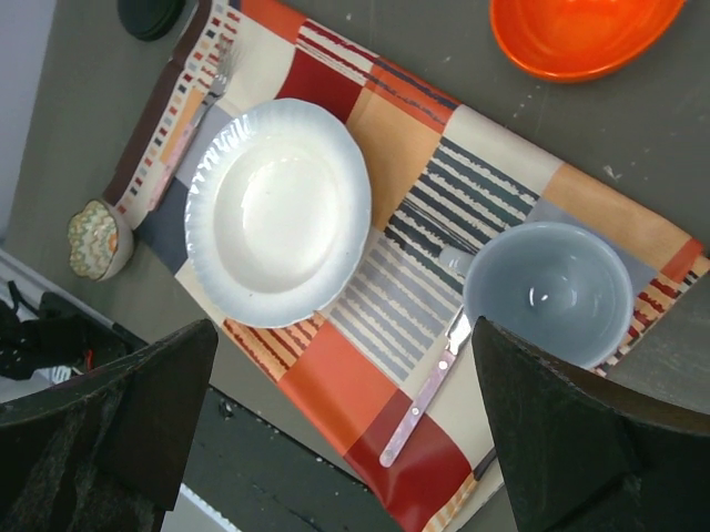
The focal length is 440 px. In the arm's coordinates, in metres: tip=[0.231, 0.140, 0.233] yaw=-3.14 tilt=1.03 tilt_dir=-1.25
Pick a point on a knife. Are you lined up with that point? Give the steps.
Knife: at (459, 329)
Where the gripper would land if lowered vertically: (472, 315)
Error right in the image ≈ -0.010 m
Error up in the image ≈ -0.012 m
Image right, in the arm's axes = (cos(yaw), sin(yaw)) = (cos(-3.14), sin(-3.14)) = (-1.000, -0.002)
Image up, in the arm's axes = (-sin(yaw), cos(yaw)) = (0.002, -1.000)
Move = error right × image right + error up × image up = -0.010 × (-1.000, -0.002) + (-0.012) × (0.002, -1.000) = (0.010, 0.012) m
Target = tip + move = (0.231, 0.140) + (0.010, 0.012) = (0.241, 0.152) m
Length of the move = √(0.010² + 0.012²) = 0.016 m
Lined up (within 0.02 m)? 0.016 < 0.02, so yes
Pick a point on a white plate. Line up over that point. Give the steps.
White plate: at (280, 198)
Where the gripper would land if lowered vertically: (472, 315)
Error right in the image ≈ -0.182 m
Error up in the image ≈ 0.109 m
Image right, in the arm's axes = (cos(yaw), sin(yaw)) = (cos(-3.14), sin(-3.14)) = (-1.000, -0.002)
Image up, in the arm's axes = (-sin(yaw), cos(yaw)) = (0.002, -1.000)
Move = error right × image right + error up × image up = -0.182 × (-1.000, -0.002) + 0.109 × (0.002, -1.000) = (0.182, -0.109) m
Target = tip + move = (0.231, 0.140) + (0.182, -0.109) = (0.413, 0.031) m
Length of the move = √(0.182² + (-0.109)²) = 0.212 m
Lined up before moving (within 0.02 m)? 0.212 ≥ 0.02, so no
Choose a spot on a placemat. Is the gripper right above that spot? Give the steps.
Placemat: at (455, 180)
Where the gripper would land if lowered vertically: (472, 315)
Error right in the image ≈ -0.012 m
Error up in the image ≈ 0.109 m
Image right, in the arm's axes = (cos(yaw), sin(yaw)) = (cos(-3.14), sin(-3.14)) = (-1.000, -0.002)
Image up, in the arm's axes = (-sin(yaw), cos(yaw)) = (0.002, -1.000)
Move = error right × image right + error up × image up = -0.012 × (-1.000, -0.002) + 0.109 × (0.002, -1.000) = (0.012, -0.109) m
Target = tip + move = (0.231, 0.140) + (0.012, -0.109) = (0.243, 0.031) m
Length of the move = √(0.012² + (-0.109)²) = 0.110 m
Lined up (within 0.02 m)? 0.110 ≥ 0.02, so no
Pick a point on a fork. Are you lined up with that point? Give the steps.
Fork: at (225, 61)
Where the gripper would land if lowered vertically: (472, 315)
Error right in the image ≈ -0.263 m
Error up in the image ≈ 0.272 m
Image right, in the arm's axes = (cos(yaw), sin(yaw)) = (cos(-3.14), sin(-3.14)) = (-1.000, -0.002)
Image up, in the arm's axes = (-sin(yaw), cos(yaw)) = (0.002, -1.000)
Move = error right × image right + error up × image up = -0.263 × (-1.000, -0.002) + 0.272 × (0.002, -1.000) = (0.264, -0.271) m
Target = tip + move = (0.231, 0.140) + (0.264, -0.271) = (0.495, -0.131) m
Length of the move = √(0.264² + (-0.271)²) = 0.378 m
Lined up (within 0.02 m)? 0.378 ≥ 0.02, so no
